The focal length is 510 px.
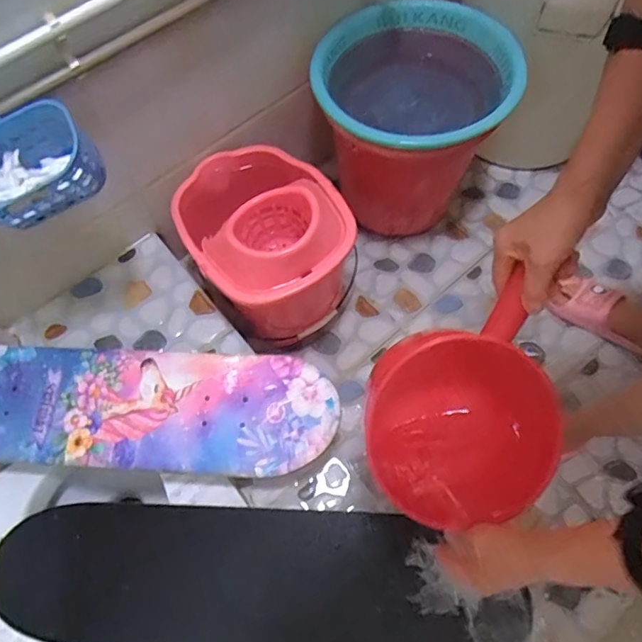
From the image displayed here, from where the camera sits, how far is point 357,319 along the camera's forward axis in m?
1.137

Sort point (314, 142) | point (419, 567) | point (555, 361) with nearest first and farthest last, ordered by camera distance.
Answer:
point (419, 567) < point (555, 361) < point (314, 142)

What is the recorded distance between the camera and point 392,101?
1013mm

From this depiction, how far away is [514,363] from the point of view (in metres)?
0.659

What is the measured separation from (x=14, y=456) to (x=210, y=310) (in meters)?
0.418

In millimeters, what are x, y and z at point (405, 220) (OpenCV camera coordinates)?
(194, -235, 1176)

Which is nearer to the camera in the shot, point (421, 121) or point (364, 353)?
point (421, 121)

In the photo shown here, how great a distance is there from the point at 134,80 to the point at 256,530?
0.722 meters

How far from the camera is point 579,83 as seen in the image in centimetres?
122.5

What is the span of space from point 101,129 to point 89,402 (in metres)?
0.457

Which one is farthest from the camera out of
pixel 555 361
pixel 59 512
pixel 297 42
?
pixel 555 361

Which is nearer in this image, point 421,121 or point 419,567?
point 419,567

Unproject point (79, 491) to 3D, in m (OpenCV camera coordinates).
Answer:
(-0.466, 0.326, 0.971)

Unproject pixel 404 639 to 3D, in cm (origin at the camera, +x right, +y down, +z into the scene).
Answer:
(10.7, 41.2, 70.1)

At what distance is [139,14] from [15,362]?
615mm

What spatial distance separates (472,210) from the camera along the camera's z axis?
126.2cm

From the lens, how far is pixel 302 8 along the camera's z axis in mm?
888

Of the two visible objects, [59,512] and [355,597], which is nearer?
[355,597]

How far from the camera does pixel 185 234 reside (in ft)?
3.009

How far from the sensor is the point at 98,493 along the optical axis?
3.230ft

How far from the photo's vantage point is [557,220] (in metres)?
0.464

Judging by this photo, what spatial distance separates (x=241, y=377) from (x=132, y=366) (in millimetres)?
192

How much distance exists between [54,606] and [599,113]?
3.081 feet
